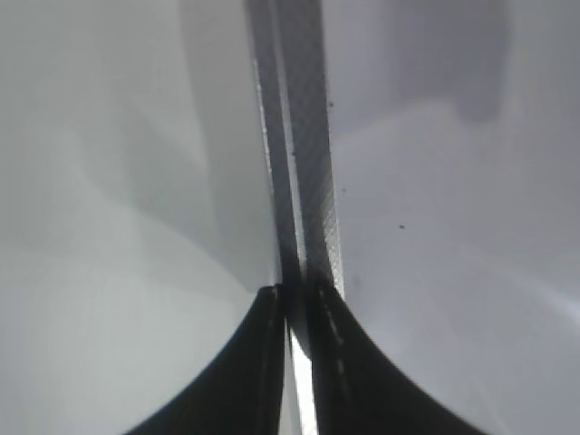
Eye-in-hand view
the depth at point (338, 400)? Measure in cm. ~7.1 cm
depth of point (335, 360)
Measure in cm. ~8.2 cm
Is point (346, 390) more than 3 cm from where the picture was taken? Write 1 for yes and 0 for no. 1
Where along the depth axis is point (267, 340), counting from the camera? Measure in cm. ~8.9 cm
